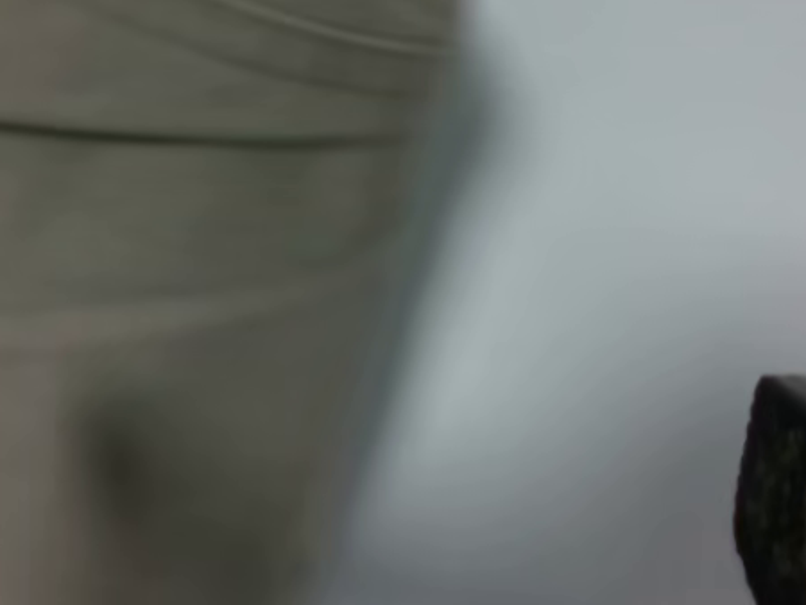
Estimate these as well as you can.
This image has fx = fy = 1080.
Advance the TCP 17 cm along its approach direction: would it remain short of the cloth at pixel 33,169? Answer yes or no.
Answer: no
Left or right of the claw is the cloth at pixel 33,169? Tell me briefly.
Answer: From what I can see, left.
